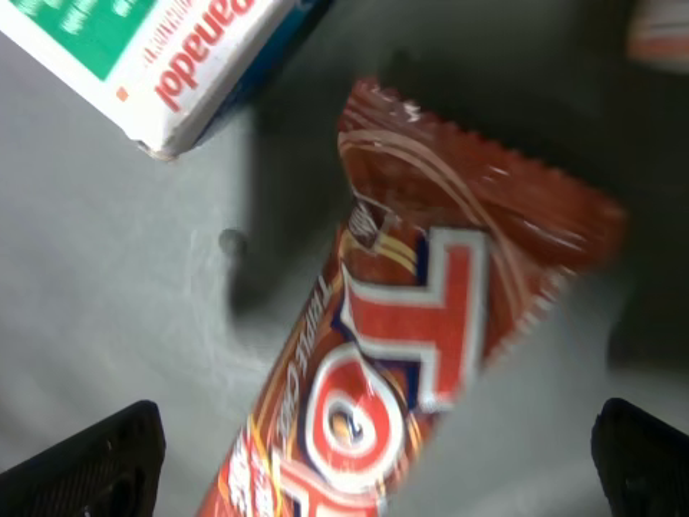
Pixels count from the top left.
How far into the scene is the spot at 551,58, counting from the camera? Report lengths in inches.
About 3.2 in
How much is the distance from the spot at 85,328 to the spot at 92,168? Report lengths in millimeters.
About 45 mm
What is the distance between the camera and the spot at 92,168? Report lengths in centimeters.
About 11.0 cm
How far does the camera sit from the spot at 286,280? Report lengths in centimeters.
About 10.9 cm
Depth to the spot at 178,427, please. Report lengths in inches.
About 5.3 in
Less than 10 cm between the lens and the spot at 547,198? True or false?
True
